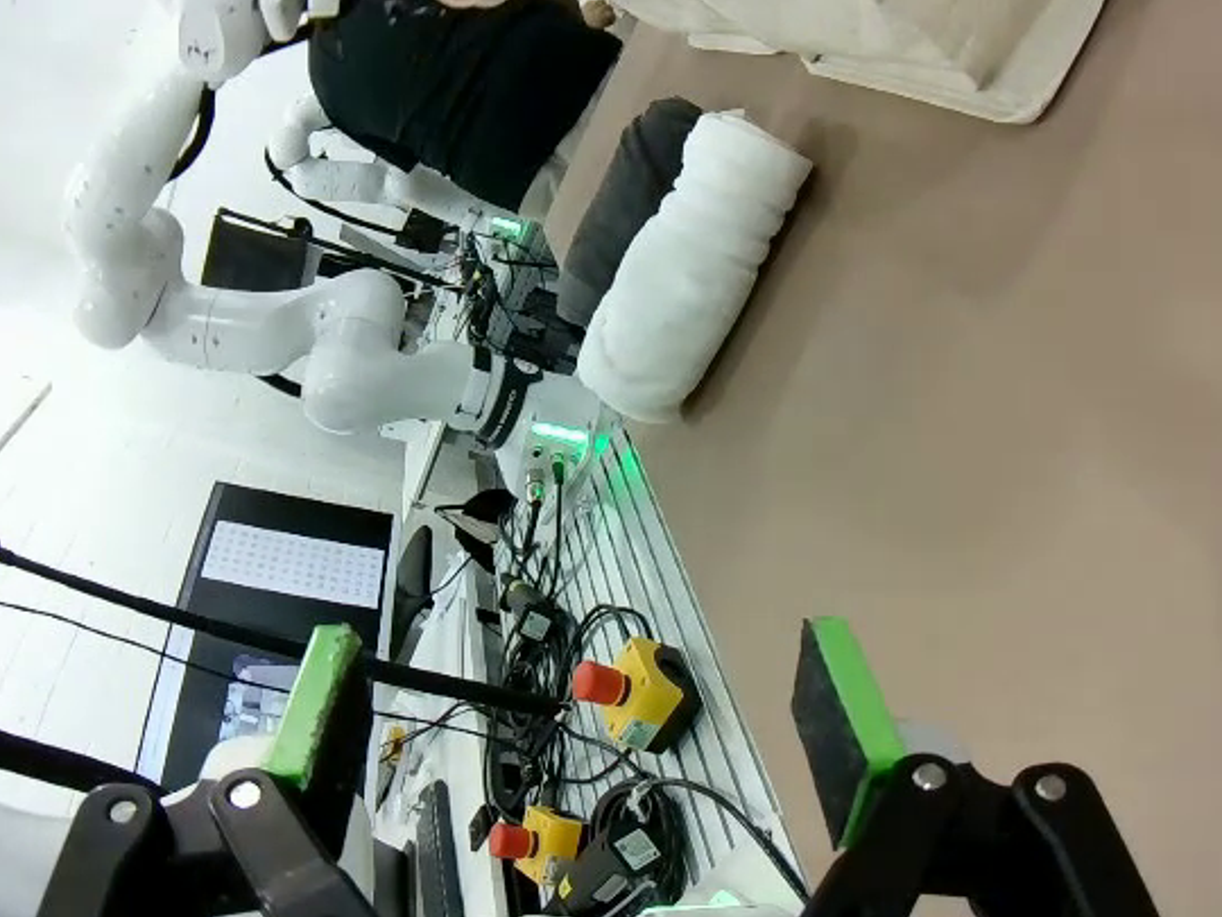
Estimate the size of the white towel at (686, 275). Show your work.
Physical size ≈ 21.0 cm
Edge pixels: (615, 411), (763, 130)
Size in pixels = sqrt((763 - 615)^2 + (411 - 130)^2) = 318 px
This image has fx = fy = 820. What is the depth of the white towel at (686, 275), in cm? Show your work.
Distance = focal length * physical size / size in pixels = 820 * 21.0 / 318 = 54.2 cm
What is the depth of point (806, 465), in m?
0.431
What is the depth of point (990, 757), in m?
0.263
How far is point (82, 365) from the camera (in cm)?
394.7
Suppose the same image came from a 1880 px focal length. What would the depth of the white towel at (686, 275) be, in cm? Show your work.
Distance = focal length * physical size / size in pixels = 1880 * 21.0 / 318 = 124.2 cm
